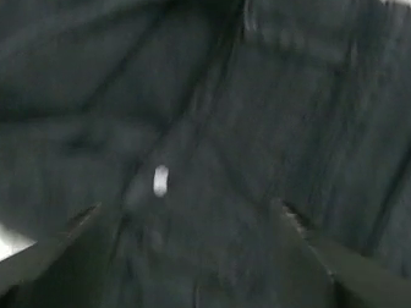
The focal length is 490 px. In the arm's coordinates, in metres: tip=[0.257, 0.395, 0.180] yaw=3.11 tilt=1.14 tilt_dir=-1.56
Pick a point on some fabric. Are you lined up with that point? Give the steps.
Fabric: at (388, 136)
Spot straight below the gripper: (219, 243)
Offset right in the picture ≈ 0.086 m
Offset up in the picture ≈ 0.048 m
Picture right, in the arm's axes = (cos(yaw), sin(yaw)) = (cos(3.11), sin(3.11)) = (-1.000, 0.032)
Picture up, in the arm's axes = (-sin(yaw), cos(yaw)) = (-0.032, -1.000)
Move = offset right · picture right + offset up · picture up = 0.086 · (-1.000, 0.032) + 0.048 · (-0.032, -1.000) = (-0.088, -0.045) m
Goal = tip + move = (0.257, 0.395) + (-0.088, -0.045) = (0.169, 0.350) m
Length of the move = √((-0.088)² + (-0.045)²) = 0.099 m
Lined up (within 0.02 m)? 0.099 ≥ 0.02, so no
